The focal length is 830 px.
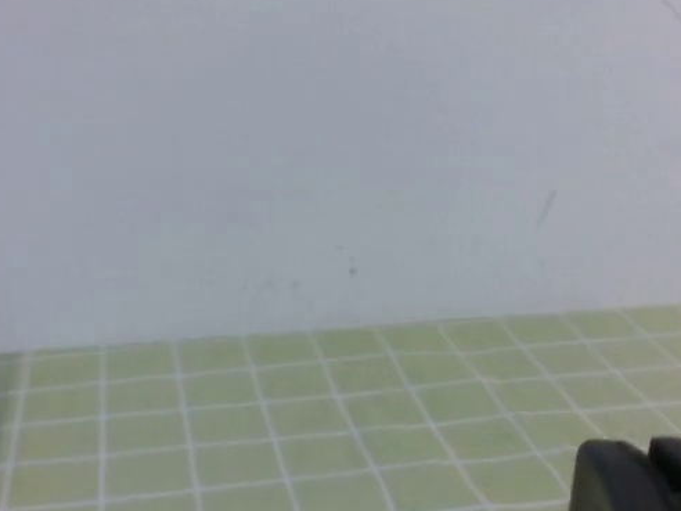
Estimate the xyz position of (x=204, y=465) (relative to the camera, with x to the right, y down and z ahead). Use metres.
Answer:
(-0.077, 0.119, 0.463)

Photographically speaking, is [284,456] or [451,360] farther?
[451,360]

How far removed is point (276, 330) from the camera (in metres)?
0.618

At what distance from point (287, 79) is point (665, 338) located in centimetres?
33.4

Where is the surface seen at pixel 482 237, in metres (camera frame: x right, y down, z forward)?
(0.107, -0.013, 0.629)

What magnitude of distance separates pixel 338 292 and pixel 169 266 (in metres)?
0.127

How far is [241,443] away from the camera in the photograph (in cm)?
48.3

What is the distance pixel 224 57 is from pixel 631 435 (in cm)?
34.3

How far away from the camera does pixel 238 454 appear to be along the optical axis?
1.553 feet

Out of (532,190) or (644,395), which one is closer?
(644,395)

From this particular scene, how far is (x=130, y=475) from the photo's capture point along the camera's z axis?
17.82 inches

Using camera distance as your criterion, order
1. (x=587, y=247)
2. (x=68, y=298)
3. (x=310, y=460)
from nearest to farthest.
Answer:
1. (x=310, y=460)
2. (x=68, y=298)
3. (x=587, y=247)

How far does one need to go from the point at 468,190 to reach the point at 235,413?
0.237 metres

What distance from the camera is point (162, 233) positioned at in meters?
0.569

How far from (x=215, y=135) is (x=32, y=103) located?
0.114 m

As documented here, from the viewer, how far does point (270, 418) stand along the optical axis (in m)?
0.509

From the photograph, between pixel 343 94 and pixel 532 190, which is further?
pixel 532 190

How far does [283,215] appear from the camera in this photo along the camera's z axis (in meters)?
0.585

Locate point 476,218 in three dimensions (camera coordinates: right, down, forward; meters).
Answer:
(0.101, -0.028, 0.622)

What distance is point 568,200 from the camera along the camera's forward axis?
632 mm

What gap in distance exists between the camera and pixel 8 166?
527 mm

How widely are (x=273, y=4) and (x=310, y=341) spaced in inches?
9.24

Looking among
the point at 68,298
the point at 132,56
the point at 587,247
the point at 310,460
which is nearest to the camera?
the point at 310,460
